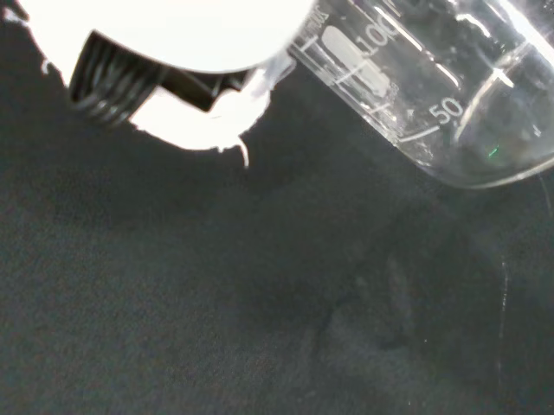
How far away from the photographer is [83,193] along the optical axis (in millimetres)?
233

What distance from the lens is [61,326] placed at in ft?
0.766

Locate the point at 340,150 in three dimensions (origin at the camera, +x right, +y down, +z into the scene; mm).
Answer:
(29, -28, 253)

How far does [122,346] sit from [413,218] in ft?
0.489

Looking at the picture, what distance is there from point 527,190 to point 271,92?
0.139m

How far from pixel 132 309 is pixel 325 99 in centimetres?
13.1

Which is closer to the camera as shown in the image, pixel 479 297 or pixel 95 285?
pixel 95 285

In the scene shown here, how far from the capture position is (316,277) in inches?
9.96

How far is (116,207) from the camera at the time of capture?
23.6 centimetres

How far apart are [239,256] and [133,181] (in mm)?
59

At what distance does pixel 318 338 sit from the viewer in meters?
0.254

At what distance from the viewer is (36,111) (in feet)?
0.750

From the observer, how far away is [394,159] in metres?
0.258

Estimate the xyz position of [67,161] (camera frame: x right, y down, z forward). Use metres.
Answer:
(-0.092, -0.021, 0.232)

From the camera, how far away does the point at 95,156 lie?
233mm

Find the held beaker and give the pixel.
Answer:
[433, 78]

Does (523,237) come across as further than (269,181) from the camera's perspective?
Yes

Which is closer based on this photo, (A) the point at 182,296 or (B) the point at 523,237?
(A) the point at 182,296
